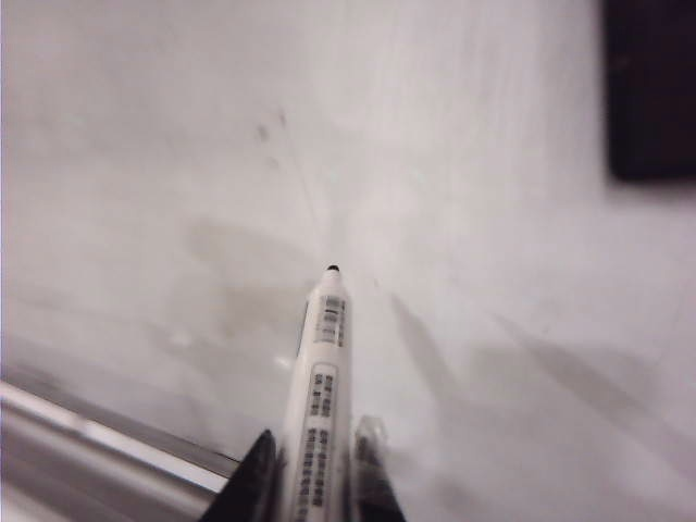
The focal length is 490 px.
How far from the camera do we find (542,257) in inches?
8.18

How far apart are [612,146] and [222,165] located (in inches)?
7.55

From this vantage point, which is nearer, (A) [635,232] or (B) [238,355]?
(A) [635,232]

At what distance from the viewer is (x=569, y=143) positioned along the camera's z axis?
190 mm

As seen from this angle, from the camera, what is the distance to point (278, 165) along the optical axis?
0.837 feet

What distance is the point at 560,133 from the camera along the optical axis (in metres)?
0.190

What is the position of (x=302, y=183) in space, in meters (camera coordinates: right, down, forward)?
(-0.027, -0.039, 0.252)

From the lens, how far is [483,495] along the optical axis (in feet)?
0.852

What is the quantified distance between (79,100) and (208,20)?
0.385 ft

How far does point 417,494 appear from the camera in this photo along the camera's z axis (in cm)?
28.1

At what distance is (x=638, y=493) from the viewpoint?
0.725 ft

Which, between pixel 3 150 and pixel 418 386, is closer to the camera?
pixel 418 386

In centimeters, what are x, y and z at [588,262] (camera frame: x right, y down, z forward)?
(9.4, 0.1, 20.0)

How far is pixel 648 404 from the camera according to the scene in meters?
0.207

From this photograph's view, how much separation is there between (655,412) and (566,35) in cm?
15.5

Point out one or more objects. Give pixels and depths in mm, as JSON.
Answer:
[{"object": "whiteboard tray", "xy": [98, 446], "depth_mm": 399}, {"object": "marker", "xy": [318, 401], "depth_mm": 110}]

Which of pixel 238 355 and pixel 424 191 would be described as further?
pixel 238 355

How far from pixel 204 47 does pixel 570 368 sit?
23.5 centimetres
